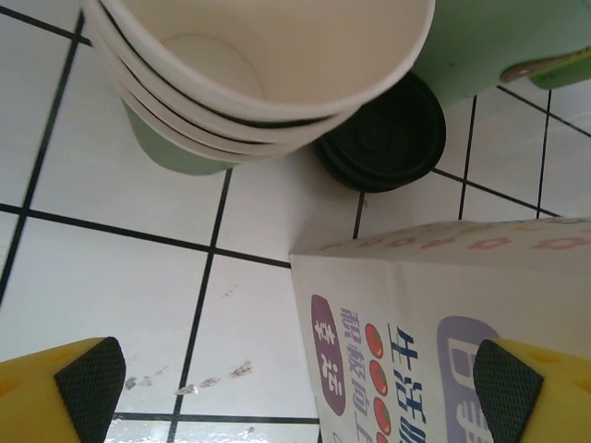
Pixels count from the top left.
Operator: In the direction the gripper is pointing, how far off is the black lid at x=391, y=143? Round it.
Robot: 7 in
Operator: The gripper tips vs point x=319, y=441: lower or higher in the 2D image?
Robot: higher
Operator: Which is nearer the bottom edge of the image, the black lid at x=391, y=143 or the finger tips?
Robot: the finger tips
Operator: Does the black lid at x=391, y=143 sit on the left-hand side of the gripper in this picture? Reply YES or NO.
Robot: NO
